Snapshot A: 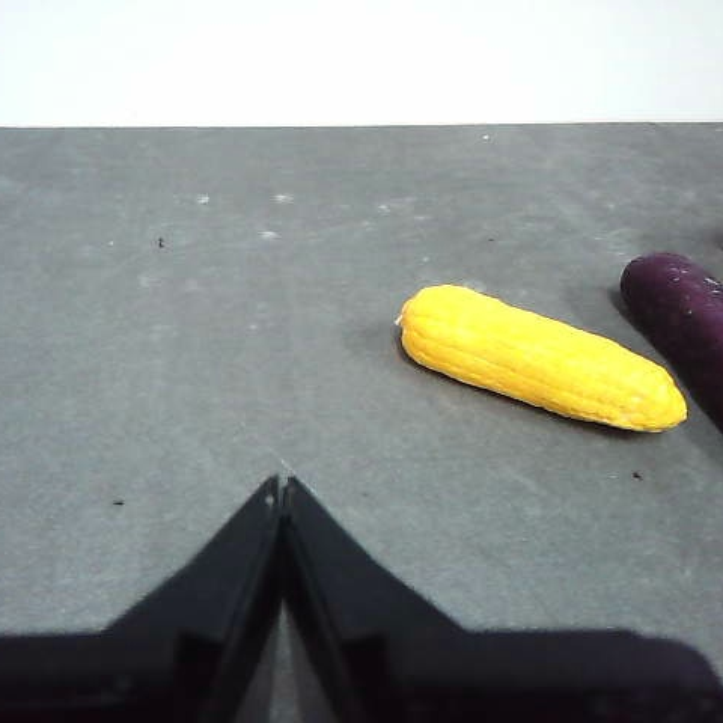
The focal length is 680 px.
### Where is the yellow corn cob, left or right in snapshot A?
right

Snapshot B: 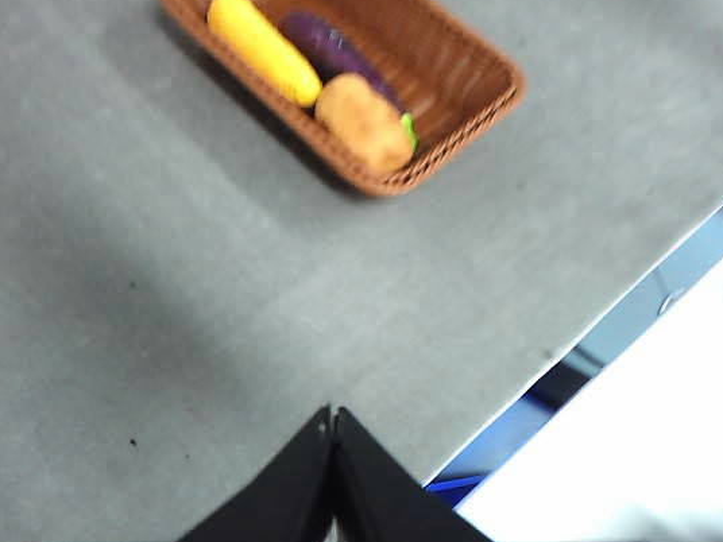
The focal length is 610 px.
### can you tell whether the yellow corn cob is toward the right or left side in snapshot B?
left

